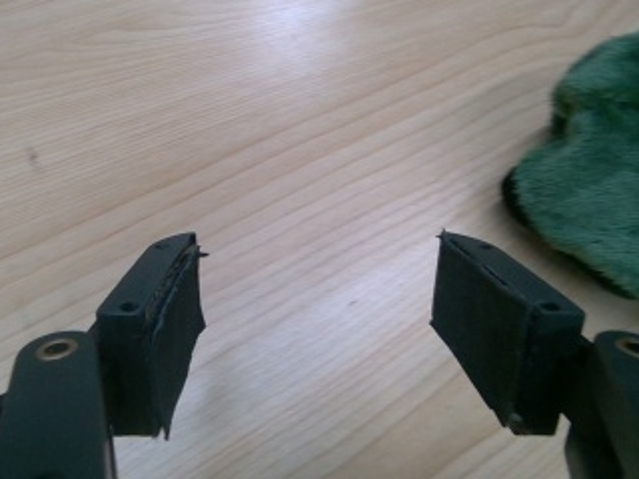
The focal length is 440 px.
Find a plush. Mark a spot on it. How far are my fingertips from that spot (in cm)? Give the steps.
Where the fingertips would meet: pixel (312, 247), depth ≈ 11.2 cm
Plush: pixel (602, 188), depth ≈ 15.1 cm
Ahead = object depth − fingertip depth = 15.1 − 11.2 = 3.9 cm
Right of the fingertips ≈ 10.5 cm
Down from the fingertips ≈ -2.0 cm
Total distance = √(ahead² + right² + down²) = √(3.9² + 10.5² + (-2.0)²) = 11.4 cm
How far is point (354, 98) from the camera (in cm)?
20.9
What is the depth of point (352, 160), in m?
0.191
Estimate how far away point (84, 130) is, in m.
0.192
